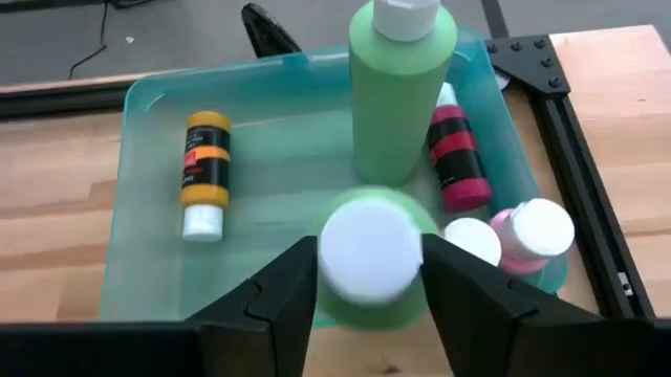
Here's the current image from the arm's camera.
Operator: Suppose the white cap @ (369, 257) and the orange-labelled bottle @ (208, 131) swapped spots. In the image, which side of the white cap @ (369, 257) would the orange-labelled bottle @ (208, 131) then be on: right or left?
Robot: Right.
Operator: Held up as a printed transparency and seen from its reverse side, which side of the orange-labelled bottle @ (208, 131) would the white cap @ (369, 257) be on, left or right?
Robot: Left.
